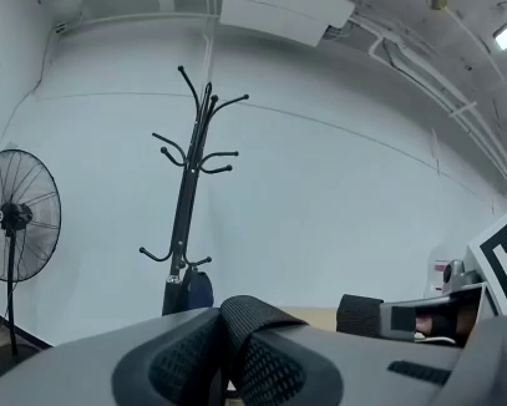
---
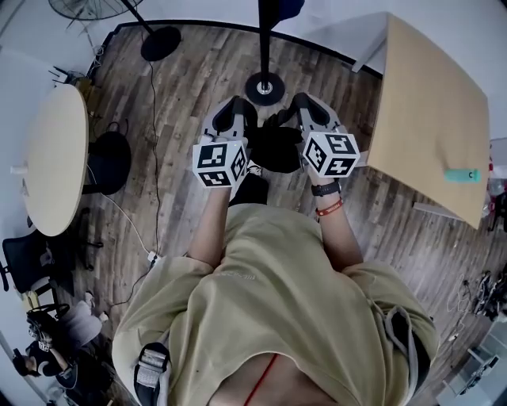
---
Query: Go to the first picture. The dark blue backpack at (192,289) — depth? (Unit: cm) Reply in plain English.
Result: It's roughly 57.0 cm from the lens.
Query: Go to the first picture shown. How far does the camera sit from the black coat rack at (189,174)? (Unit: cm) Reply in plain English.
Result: The black coat rack at (189,174) sits about 63.2 cm away.
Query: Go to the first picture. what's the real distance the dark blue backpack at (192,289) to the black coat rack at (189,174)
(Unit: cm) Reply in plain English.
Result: Estimated: 39.9 cm.
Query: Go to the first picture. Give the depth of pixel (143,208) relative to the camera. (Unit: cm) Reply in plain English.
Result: About 109.4 cm from the camera.
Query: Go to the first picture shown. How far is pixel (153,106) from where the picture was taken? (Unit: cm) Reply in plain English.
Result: Depth: 126.1 cm.
